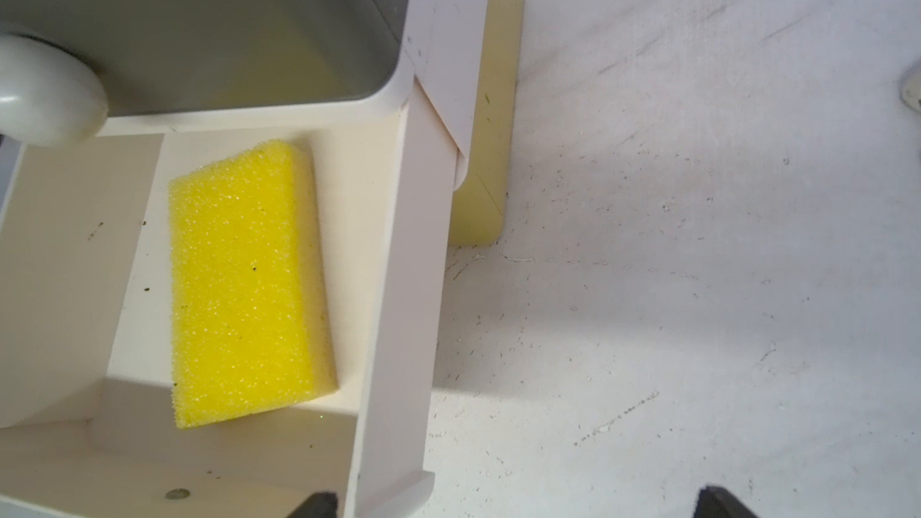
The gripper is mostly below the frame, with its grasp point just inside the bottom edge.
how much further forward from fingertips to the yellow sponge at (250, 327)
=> Roughly 9.0 centimetres.
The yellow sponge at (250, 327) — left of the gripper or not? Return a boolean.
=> True
